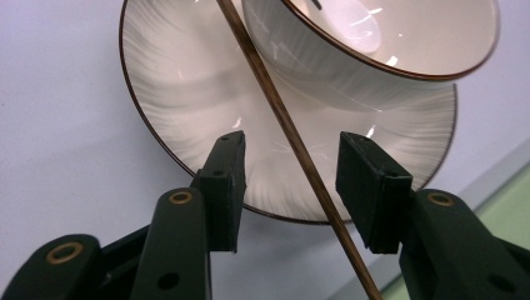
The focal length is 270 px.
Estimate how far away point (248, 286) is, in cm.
13.0
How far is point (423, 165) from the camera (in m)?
0.14
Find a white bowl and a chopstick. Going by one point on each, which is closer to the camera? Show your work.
White bowl: at (331, 39), depth: about 8.8 cm
Chopstick: at (324, 203), depth: about 11.0 cm
Depths: 8.8 < 11.0
Closer to the camera: white bowl
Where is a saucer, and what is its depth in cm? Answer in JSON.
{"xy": [199, 100], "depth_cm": 14.6}
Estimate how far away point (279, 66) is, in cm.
11.9
